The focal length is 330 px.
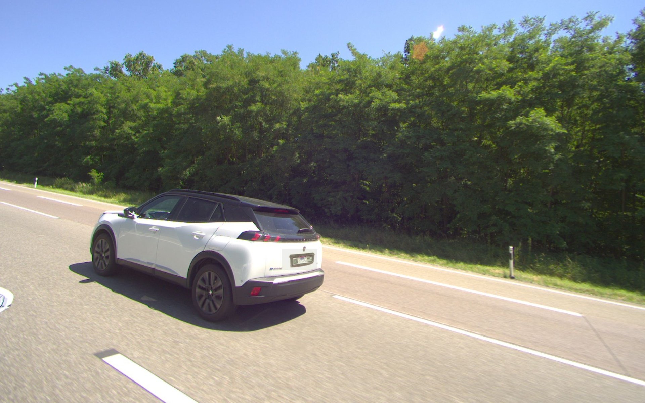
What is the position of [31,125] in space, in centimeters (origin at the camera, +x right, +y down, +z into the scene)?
(-4564, -1273, 5165)

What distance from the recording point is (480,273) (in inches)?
505

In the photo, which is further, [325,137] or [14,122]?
[14,122]

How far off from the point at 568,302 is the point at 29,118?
6602 centimetres

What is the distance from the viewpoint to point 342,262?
3.35m

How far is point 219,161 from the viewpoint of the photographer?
1387 inches

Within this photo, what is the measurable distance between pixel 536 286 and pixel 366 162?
472 inches

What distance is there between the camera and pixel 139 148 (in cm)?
3350

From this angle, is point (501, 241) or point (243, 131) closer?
point (501, 241)

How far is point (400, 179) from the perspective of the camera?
19628 mm

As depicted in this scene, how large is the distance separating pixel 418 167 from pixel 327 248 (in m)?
17.9

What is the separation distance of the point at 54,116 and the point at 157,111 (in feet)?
53.0

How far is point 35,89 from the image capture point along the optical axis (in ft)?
156

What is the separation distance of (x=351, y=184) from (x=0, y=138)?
64667 millimetres

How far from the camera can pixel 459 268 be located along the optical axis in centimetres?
1313

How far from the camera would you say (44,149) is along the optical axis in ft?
157

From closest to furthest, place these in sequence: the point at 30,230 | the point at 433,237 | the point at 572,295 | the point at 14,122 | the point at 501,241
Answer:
the point at 30,230 → the point at 572,295 → the point at 501,241 → the point at 433,237 → the point at 14,122

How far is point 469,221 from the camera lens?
62.0ft

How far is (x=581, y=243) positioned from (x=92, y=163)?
51.0 m

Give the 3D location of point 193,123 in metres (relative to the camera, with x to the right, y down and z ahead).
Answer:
(-12.23, -7.85, 31.08)

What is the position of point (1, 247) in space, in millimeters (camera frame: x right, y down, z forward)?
(-6341, 694, 6519)

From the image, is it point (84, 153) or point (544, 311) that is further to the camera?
point (84, 153)

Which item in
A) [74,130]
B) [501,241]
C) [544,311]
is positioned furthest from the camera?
[74,130]
